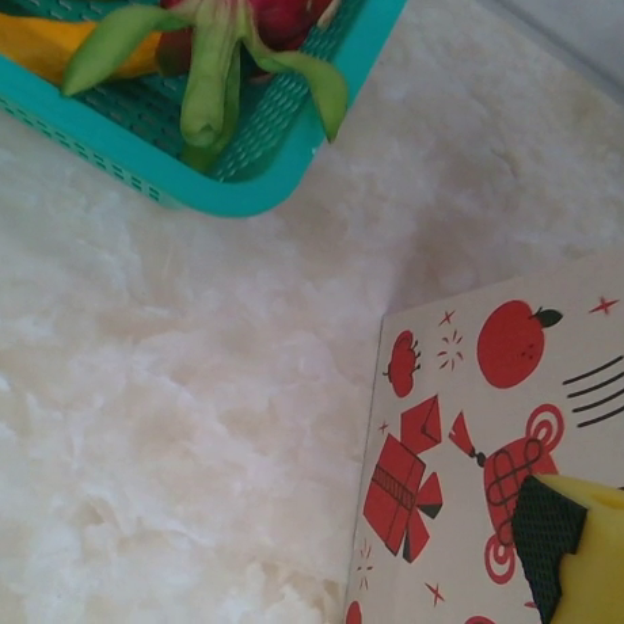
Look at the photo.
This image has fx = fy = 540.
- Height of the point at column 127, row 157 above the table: 104 millimeters.
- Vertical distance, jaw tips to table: 193 millimeters.
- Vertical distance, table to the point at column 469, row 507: 96 millimeters.
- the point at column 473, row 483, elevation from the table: 97 millimeters.
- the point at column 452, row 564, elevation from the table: 89 millimeters.
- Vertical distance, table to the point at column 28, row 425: 0 millimeters.
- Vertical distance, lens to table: 288 millimeters.
